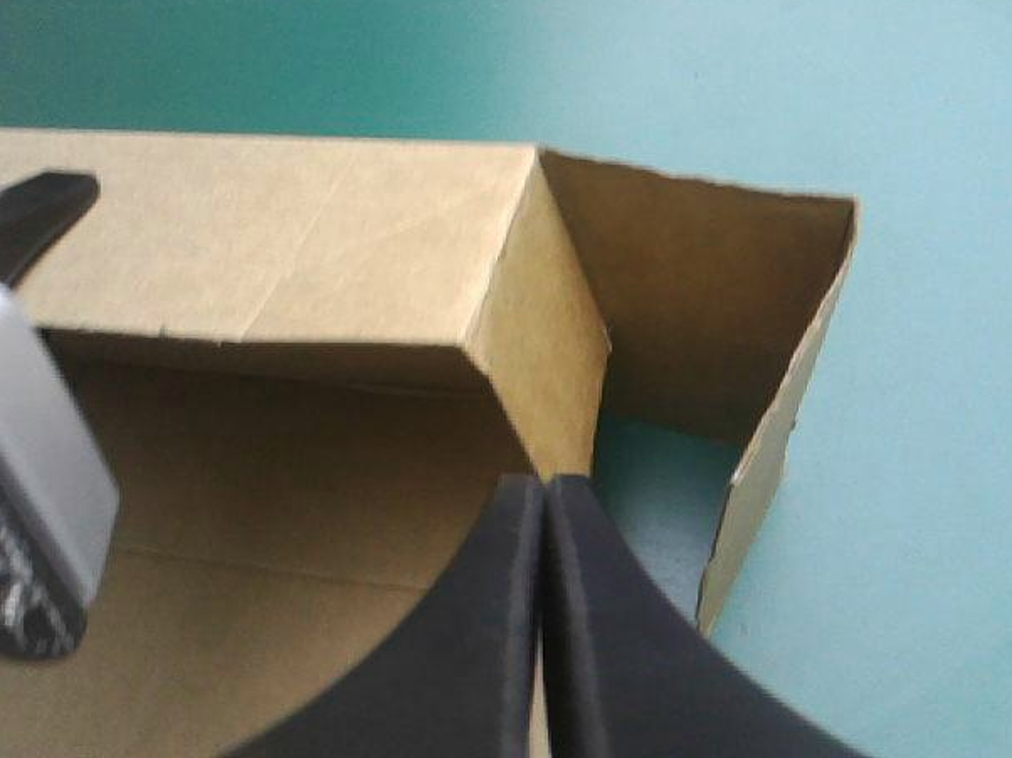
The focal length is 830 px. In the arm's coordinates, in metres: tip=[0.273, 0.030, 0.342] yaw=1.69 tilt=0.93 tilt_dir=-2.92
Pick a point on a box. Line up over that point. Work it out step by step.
Box: at (283, 404)
Spot straight below the gripper: (609, 738)
Error right in the picture ≈ -0.168 m
Error up in the picture ≈ 0.156 m
Picture right, in the arm's axes = (cos(yaw), sin(yaw)) = (cos(1.69), sin(1.69)) = (-0.119, 0.993)
Picture up, in the arm's axes = (-sin(yaw), cos(yaw)) = (-0.993, -0.119)
Move = error right × picture right + error up × picture up = -0.168 × (-0.119, 0.993) + 0.156 × (-0.993, -0.119) = (-0.135, -0.185) m
Target = tip + move = (0.273, 0.030) + (-0.135, -0.185) = (0.138, -0.155) m
Length of the move = √((-0.135)² + (-0.185)²) = 0.229 m
Already lined up (within 0.02 m)? 0.229 ≥ 0.02, so no
